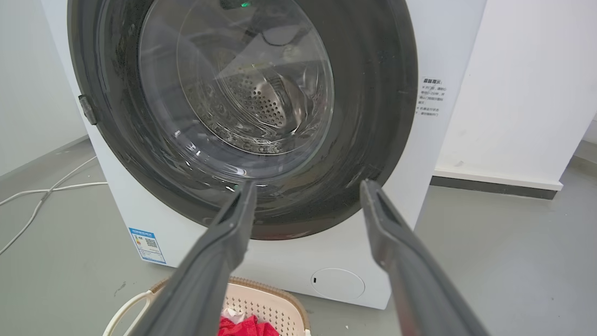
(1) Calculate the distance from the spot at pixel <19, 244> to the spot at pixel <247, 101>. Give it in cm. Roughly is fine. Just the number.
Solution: 90
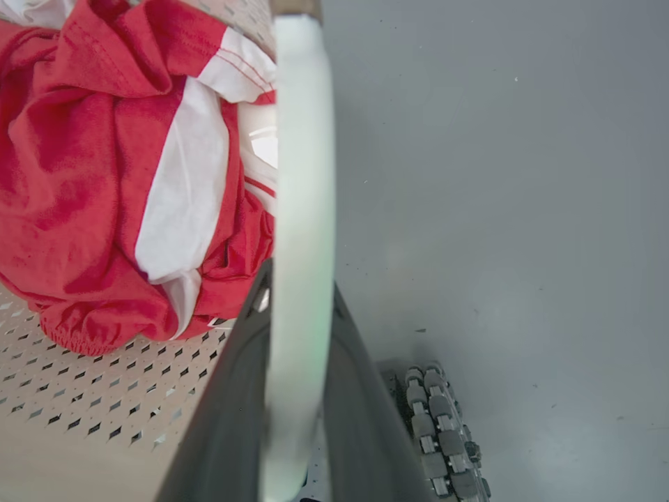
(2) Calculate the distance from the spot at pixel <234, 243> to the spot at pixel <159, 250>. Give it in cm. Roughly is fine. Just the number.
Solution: 5
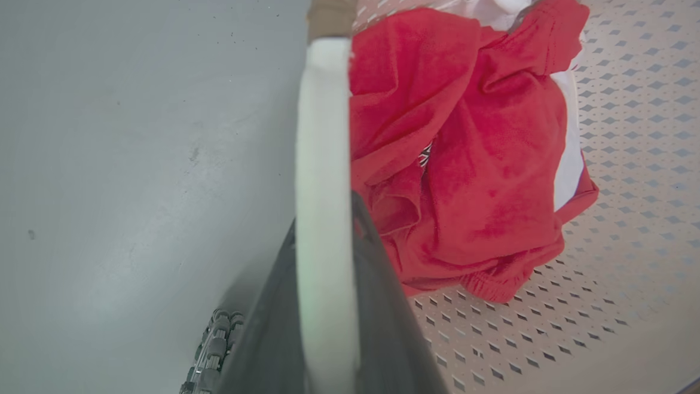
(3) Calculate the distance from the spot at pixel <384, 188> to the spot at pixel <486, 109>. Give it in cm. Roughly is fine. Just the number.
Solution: 9
